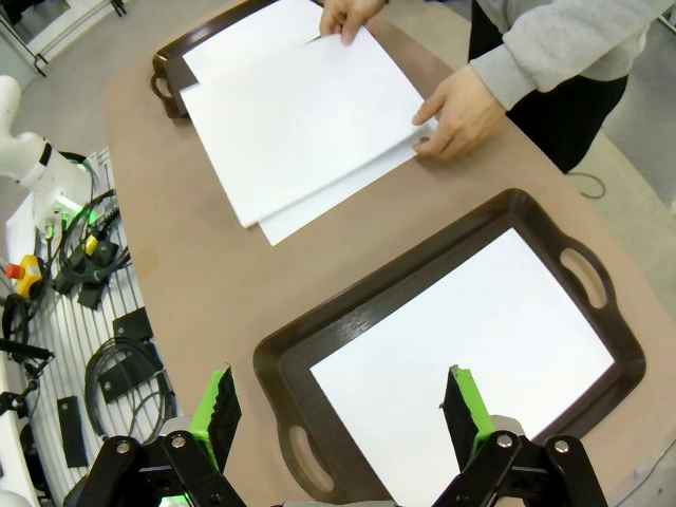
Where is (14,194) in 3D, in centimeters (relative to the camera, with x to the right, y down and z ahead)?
(-244.4, -50.1, 208.6)

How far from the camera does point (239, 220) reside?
522 millimetres

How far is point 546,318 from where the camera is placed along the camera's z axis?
15.41 inches

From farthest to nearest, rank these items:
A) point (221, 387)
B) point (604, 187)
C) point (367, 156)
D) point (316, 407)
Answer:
point (604, 187)
point (367, 156)
point (316, 407)
point (221, 387)

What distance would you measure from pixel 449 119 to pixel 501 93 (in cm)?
7.4

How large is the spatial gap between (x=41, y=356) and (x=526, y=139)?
0.92 m

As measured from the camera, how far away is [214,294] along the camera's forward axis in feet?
1.60

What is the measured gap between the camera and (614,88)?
51.0cm

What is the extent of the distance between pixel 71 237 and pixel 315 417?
73.1cm

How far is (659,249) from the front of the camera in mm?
1180

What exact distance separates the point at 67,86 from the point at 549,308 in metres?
3.65

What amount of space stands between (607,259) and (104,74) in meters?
3.23

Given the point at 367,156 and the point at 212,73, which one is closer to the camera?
the point at 367,156

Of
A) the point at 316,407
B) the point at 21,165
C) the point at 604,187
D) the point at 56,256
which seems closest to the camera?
the point at 316,407

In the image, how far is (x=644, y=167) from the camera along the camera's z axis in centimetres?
130.6

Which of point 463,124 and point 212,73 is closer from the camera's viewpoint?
point 463,124

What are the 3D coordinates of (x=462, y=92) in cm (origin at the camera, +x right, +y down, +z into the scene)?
(14.8, -20.3, 41.3)

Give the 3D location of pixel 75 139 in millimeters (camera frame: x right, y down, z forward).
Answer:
(-1809, -834, 2083)

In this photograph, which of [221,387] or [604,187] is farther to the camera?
[604,187]

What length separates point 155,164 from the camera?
0.60m

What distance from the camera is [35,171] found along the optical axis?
62.4 centimetres

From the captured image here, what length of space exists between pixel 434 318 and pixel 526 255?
0.14 m

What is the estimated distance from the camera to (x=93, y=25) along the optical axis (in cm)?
283.3
